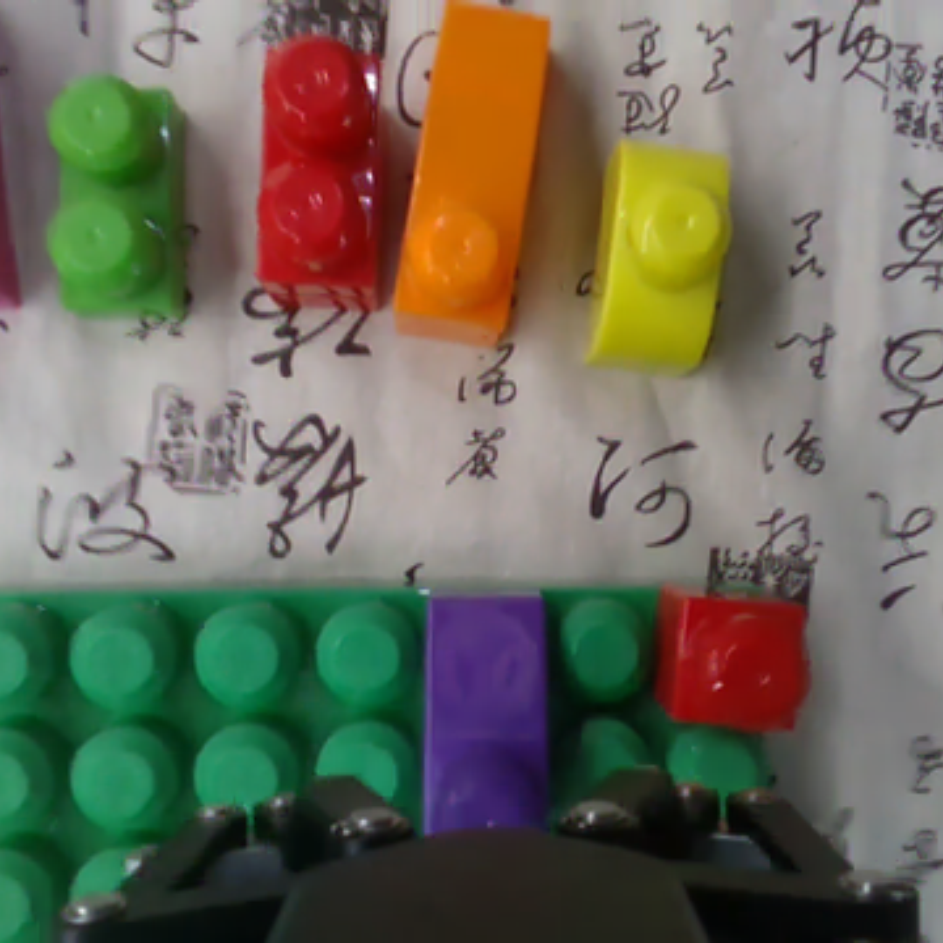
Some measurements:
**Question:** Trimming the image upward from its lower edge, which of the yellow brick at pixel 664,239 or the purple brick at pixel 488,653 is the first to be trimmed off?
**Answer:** the purple brick

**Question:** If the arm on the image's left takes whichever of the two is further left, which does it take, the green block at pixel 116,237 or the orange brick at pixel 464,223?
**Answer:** the green block

